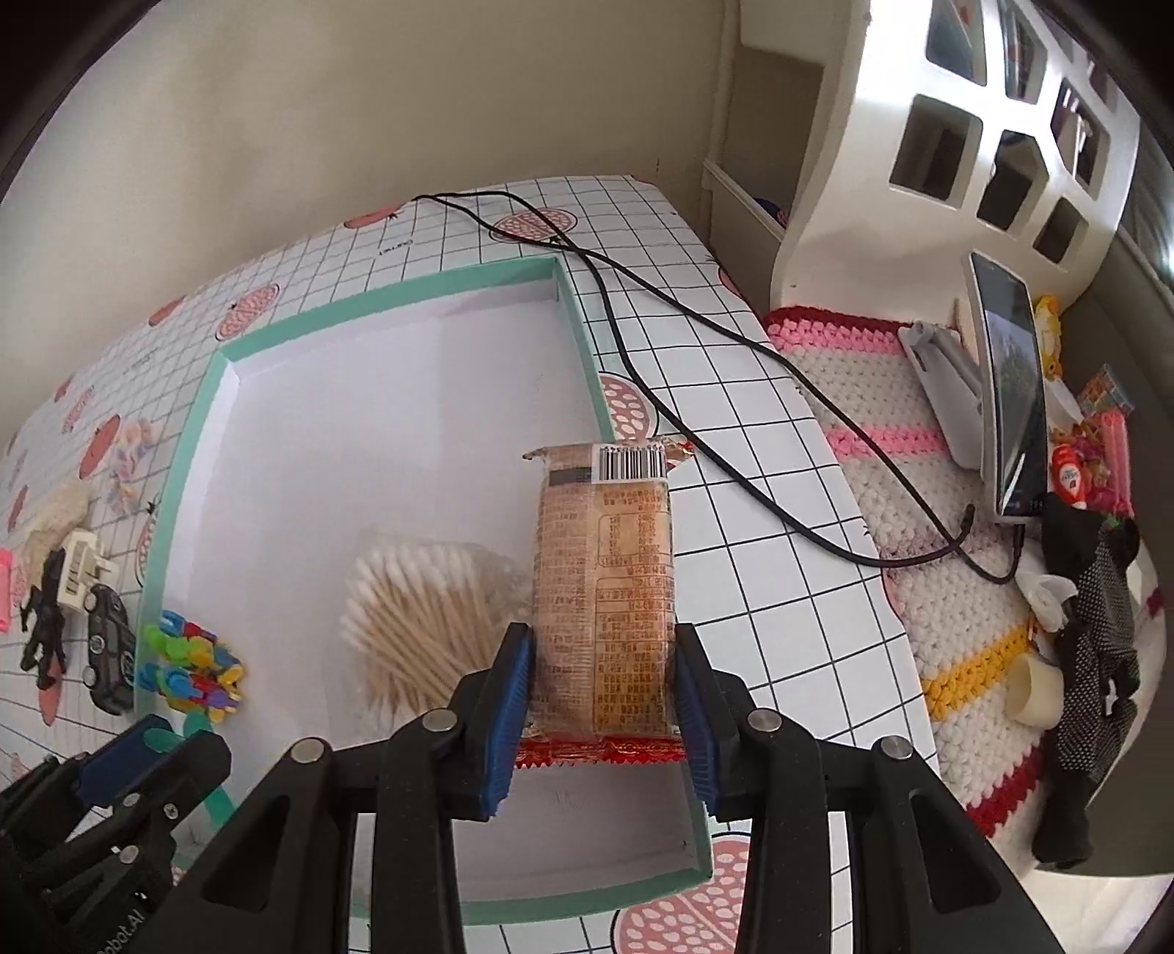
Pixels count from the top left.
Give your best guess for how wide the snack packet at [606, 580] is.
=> The snack packet at [606, 580] is roughly 3.6 cm across.
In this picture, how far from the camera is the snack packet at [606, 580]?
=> The snack packet at [606, 580] sits 11.4 cm from the camera.
